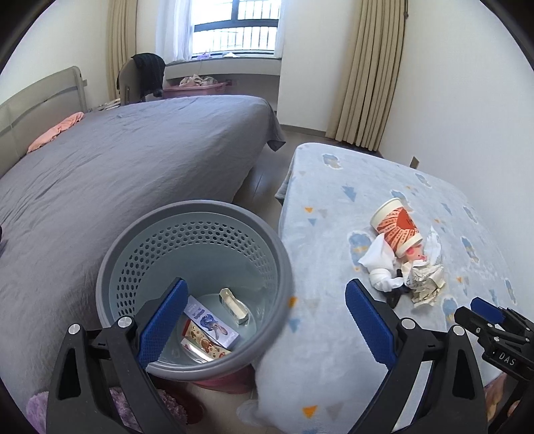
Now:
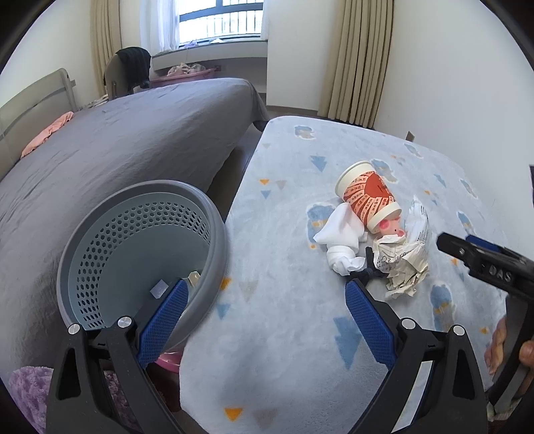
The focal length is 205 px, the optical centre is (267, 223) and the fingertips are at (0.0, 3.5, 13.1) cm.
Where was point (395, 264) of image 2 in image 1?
[422, 282]
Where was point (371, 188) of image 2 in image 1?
[402, 221]
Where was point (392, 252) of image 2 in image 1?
[420, 273]
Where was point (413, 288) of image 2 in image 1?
[434, 300]
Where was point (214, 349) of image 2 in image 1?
[290, 358]
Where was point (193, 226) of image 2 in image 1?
[240, 247]
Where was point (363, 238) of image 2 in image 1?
[394, 261]
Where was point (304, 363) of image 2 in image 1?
[361, 362]
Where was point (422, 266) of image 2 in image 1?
[441, 283]
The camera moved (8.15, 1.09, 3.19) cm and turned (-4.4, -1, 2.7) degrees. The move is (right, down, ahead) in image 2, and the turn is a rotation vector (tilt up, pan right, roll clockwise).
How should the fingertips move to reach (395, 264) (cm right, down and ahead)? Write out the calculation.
Match in image 1: (422, 282)
Lens distortion: too large to triangulate
Depth ≈ 16.3 cm
Right of the camera ≈ 12.0 cm
Down from the camera ≈ 3.9 cm
Offset = (right, down, depth) − fingertips = (12.0, 3.9, 16.3) − (0.0, 3.5, 13.1) = (12.0, 0.4, 3.2) cm
Would the fingertips close on that exact spot? no
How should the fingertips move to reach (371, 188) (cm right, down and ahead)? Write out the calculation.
Match in image 1: (402, 221)
Lens distortion: too large to triangulate
Depth ≈ 23.1 cm
Right of the camera ≈ 13.1 cm
Down from the camera ≈ -4.4 cm
Offset = (right, down, depth) − fingertips = (13.1, -4.4, 23.1) − (0.0, 3.5, 13.1) = (13.1, -7.9, 10.0) cm
Would the fingertips close on that exact spot? no
